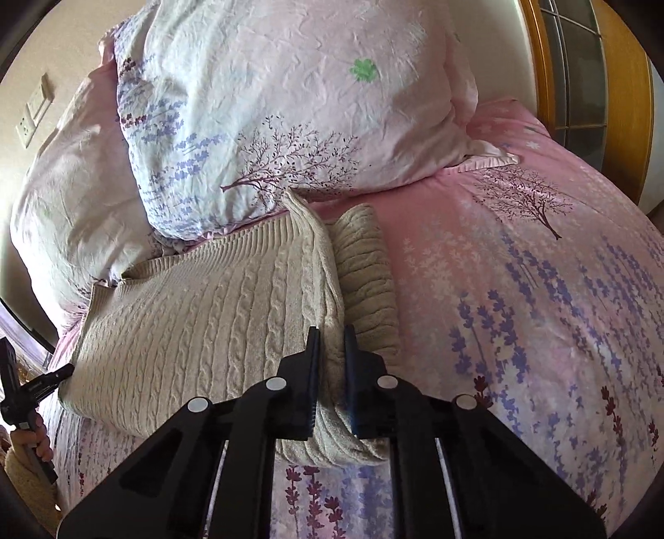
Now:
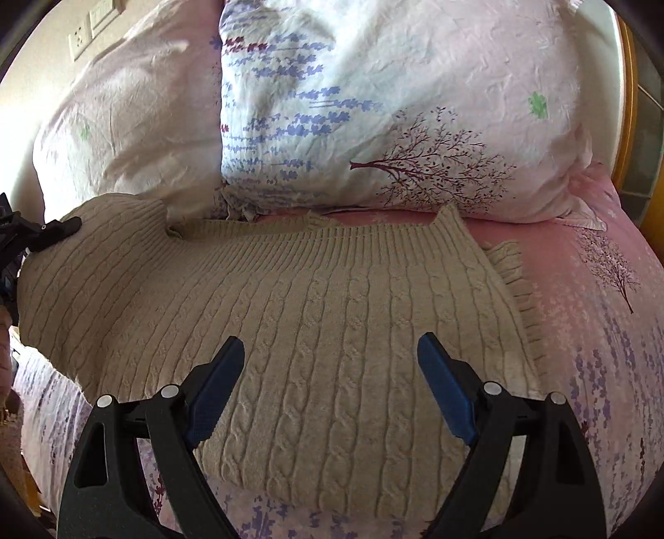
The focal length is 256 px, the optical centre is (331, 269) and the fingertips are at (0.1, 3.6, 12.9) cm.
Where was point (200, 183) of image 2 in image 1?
[136, 233]
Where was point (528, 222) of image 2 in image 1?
[407, 182]
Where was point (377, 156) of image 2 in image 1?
[237, 176]
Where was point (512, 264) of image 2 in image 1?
[353, 228]
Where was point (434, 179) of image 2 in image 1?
[287, 177]
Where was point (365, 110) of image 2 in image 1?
[216, 143]
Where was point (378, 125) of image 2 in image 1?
[228, 152]
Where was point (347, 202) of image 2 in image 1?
[236, 218]
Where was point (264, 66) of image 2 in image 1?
[148, 133]
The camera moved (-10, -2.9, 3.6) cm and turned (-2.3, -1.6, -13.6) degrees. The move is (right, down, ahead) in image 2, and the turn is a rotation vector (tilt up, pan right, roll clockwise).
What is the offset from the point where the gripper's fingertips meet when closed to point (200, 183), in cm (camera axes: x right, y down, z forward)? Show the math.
Same point in image 1: (136, 233)
Lens distortion: too large to triangulate
Depth: about 25.4 cm
Right of the camera: about -15.1 cm
Down from the camera: about -10.0 cm
From the fingertips = (right, down, depth) - fingertips = (-15.1, -10.0, 25.4) - (0.1, 3.6, 12.9) = (-15.2, -13.6, 12.5) cm
Would the fingertips close on that exact spot? no
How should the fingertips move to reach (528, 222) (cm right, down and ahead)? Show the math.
Same point in image 1: (407, 182)
Lens distortion: too large to triangulate
Depth: about 20.7 cm
Right of the camera: about 20.6 cm
Down from the camera: about -5.0 cm
From the fingertips = (right, down, depth) - fingertips = (20.6, -5.0, 20.7) - (0.1, 3.6, 12.9) = (20.5, -8.6, 7.8) cm
Would the fingertips close on that exact spot? no
